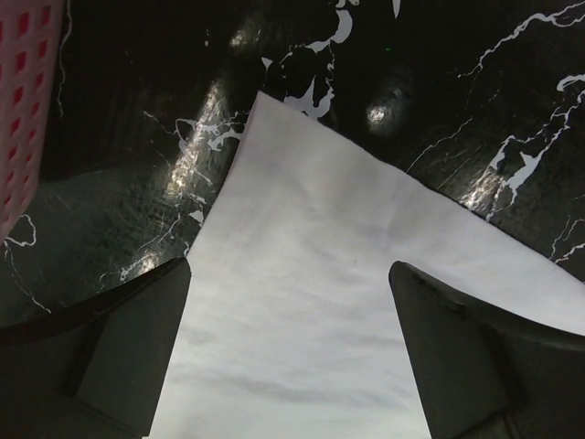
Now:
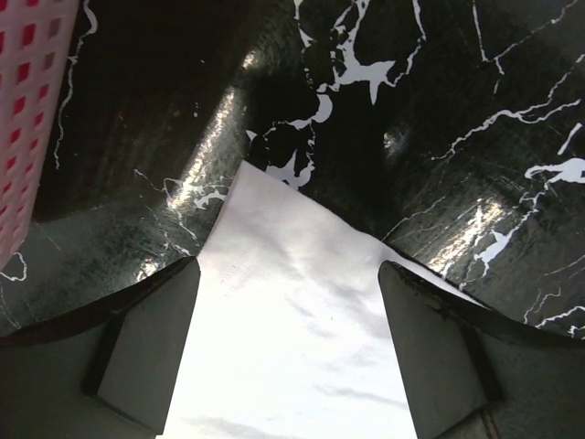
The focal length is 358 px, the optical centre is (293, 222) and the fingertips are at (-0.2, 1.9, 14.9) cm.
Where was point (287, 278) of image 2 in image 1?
[309, 220]
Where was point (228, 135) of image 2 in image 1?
[243, 64]
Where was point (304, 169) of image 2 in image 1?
[324, 98]
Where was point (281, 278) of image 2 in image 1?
[302, 220]
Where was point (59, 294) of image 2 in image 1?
[72, 257]
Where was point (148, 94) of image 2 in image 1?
[154, 24]
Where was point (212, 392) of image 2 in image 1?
[233, 350]
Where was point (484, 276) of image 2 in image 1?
[512, 205]
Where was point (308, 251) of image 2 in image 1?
[330, 188]
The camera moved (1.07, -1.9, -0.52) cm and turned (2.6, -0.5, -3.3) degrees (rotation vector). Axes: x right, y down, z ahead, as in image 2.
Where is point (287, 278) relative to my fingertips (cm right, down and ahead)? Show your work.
In image 1: (309, 220)
Lens distortion: small
With the camera's turn undone = (309, 220) rotated by (-2.6, 0.5, 3.3) degrees = (312, 237)
Shift in y = 237 - 278 = -41 px
Pixels from centre = 237 - 222 = 15 px
Depth = (focal length · move down - pixels from centre · move ahead) / shift = (358 · (-1.9) - 15 · (-0.52)) / (-41) = (-680.2 - (-7.8)) / (-41) = -672.4 / (-41) = 16.4 cm
Right of the camera = (x - centre x) · depth / focal length = (287 - 293) · 16.4 / 358 = -0.3 cm
Down from the camera = (y - centre y) · depth / focal length = (278 - 222) · 16.4 / 358 = 2.6 cm
From the fingertips = (right, down, depth) - fingertips = (-0.3, 2.6, 16.4) - (-0.2, 1.9, 14.9) = (-0.1, 0.7, 1.5) cm
Between the fingers? maybe
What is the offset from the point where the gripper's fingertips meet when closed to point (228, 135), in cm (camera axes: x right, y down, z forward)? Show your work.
In image 1: (243, 64)
Lens distortion: small
With the camera's turn undone = (243, 64) rotated by (-2.6, 0.5, 3.3) degrees = (256, 81)
Shift in y = 81 - 135 = -54 px
Pixels from centre = 81 - 222 = -141 px
Depth = (focal length · move down - pixels from centre · move ahead) / shift = (358 · (-1.9) - (-141) · (-0.52)) / (-54) = (-680.2 - 73.32) / (-54) = -753.52 / (-54) = 14.0 cm
Right of the camera = (x - centre x) · depth / focal length = (228 - 293) · 14.0 / 358 = -2.5 cm
Down from the camera = (y - centre y) · depth / focal length = (135 - 222) · 14.0 / 358 = -3.4 cm
From the fingertips = (right, down, depth) - fingertips = (-2.5, -3.4, 14.0) - (-0.2, 1.9, 14.9) = (-2.3, -5.3, -0.9) cm
Between the fingers? no
